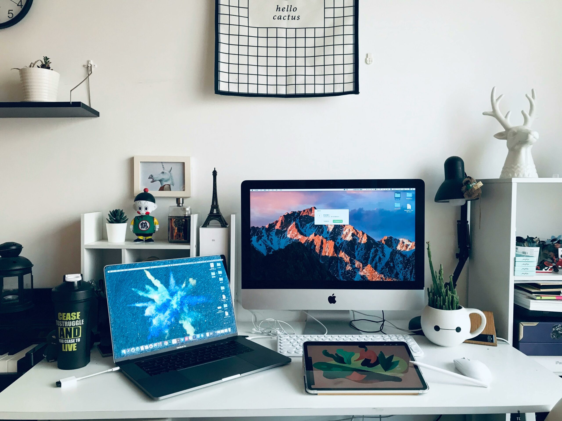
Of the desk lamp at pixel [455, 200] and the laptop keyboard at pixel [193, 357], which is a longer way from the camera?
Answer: desk lamp
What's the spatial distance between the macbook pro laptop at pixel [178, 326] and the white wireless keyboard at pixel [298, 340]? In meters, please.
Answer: 0.3
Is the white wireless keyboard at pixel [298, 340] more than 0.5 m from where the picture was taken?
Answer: yes
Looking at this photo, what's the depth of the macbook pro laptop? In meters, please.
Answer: 1.2
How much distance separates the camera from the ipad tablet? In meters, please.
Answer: 1.1
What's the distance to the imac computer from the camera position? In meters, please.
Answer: 1.3
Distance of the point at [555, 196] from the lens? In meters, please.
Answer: 1.5
